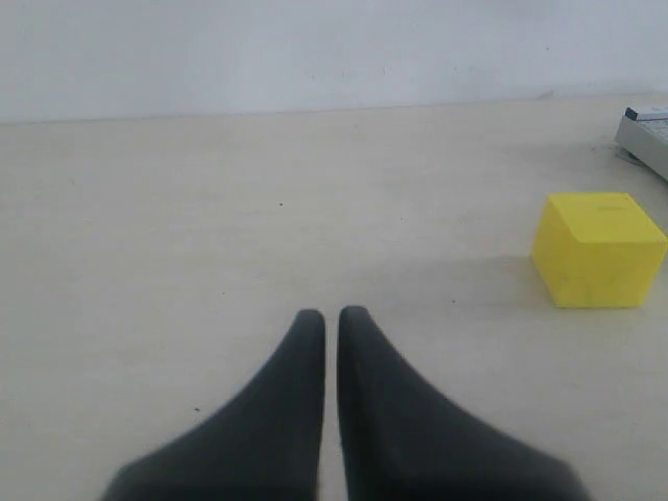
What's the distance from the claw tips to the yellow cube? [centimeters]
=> around 28.6 centimetres
